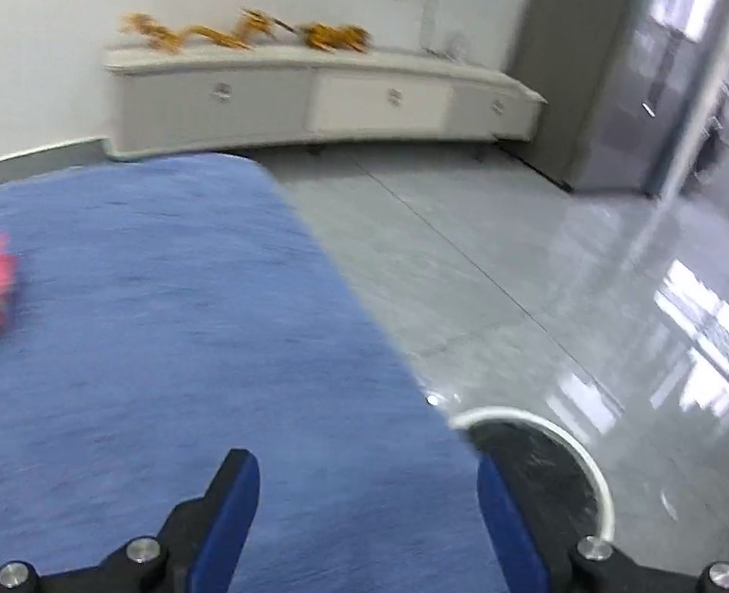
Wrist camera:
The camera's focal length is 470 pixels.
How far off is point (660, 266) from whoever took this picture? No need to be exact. 175 cm
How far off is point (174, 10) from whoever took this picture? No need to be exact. 122 cm
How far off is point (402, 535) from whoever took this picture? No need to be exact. 21 cm
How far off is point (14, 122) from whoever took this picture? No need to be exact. 115 cm
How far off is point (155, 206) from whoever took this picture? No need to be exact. 39 cm
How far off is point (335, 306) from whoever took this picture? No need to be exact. 34 cm
